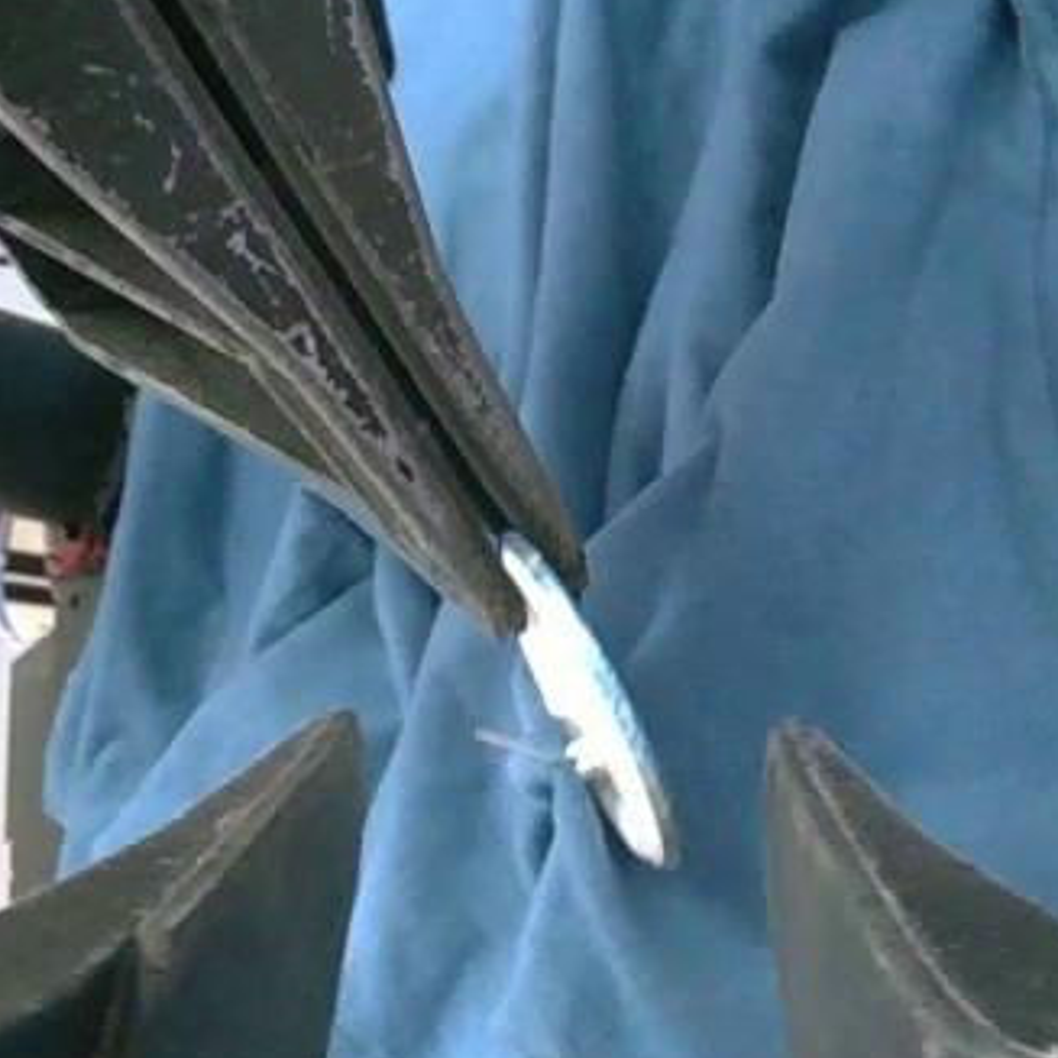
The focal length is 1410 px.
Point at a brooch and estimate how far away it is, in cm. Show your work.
Position in the image: (600, 710)
Edges: (510, 535), (657, 866)
Apparent size = √((657 − 510)² + (866 − 535)²) = 362 px
Physical size ≈ 4.2 cm
Distance = focal length × physical size / apparent size = 1410 × 4.2 / 362 = 16.4 cm
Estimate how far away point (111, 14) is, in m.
0.13
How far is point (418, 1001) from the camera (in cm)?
30.0
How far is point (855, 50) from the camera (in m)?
0.25
